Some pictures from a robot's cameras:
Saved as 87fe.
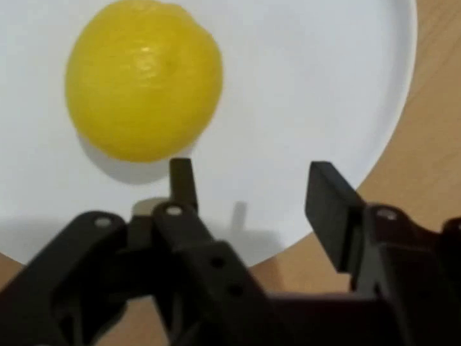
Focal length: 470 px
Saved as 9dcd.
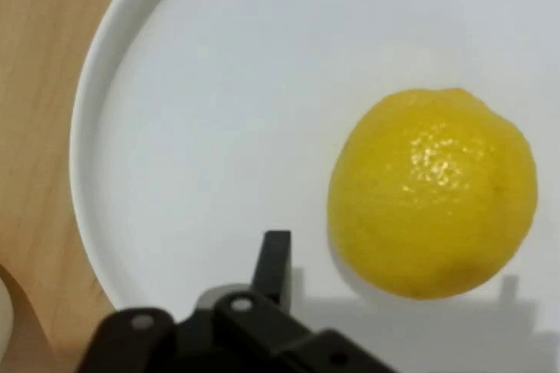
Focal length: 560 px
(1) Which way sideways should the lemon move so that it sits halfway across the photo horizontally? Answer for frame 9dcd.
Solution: left
